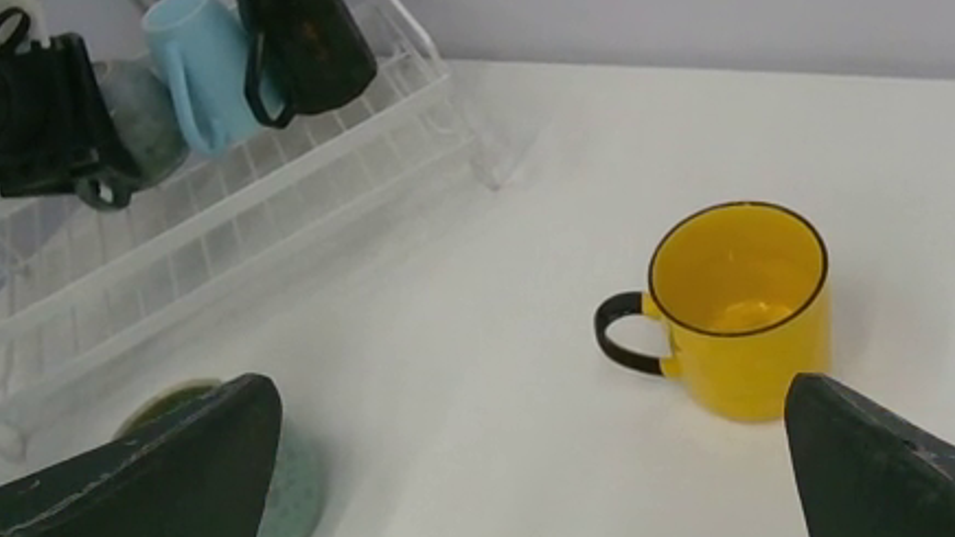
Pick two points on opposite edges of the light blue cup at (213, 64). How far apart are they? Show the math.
Real span: about 6.6 cm
Edges: (167, 84), (248, 51)
Span in the image = sqrt((248 - 167)^2 + (84 - 51)^2) = 87 px
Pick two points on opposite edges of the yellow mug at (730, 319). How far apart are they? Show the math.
Real span: about 10.5 cm
Edges: (676, 378), (814, 231)
Span in the image = sqrt((814 - 676)^2 + (378 - 231)^2) = 202 px
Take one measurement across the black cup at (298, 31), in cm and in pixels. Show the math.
Real span: about 8.4 cm
Edges: (250, 56), (346, 8)
Span in the image = sqrt((346 - 250)^2 + (56 - 8)^2) = 107 px
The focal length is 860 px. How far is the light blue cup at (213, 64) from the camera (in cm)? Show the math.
Depth = focal length * real span / span in the image = 860 * 6.6 / 87 = 65.2 cm
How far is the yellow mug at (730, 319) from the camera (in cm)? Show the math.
Depth = focal length * real span / span in the image = 860 * 10.5 / 202 = 44.7 cm
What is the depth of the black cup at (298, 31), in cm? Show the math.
Depth = focal length * real span / span in the image = 860 * 8.4 / 107 = 67.5 cm
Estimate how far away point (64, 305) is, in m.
0.55
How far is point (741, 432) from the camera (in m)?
0.46
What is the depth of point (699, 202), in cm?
58.1
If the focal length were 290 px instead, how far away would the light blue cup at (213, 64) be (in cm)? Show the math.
Depth = focal length * real span / span in the image = 290 * 6.6 / 87 = 22.0 cm
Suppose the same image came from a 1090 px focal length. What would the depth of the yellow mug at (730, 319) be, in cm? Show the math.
Depth = focal length * real span / span in the image = 1090 * 10.5 / 202 = 56.7 cm
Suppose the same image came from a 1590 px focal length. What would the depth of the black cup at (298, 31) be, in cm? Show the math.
Depth = focal length * real span / span in the image = 1590 * 8.4 / 107 = 124.8 cm
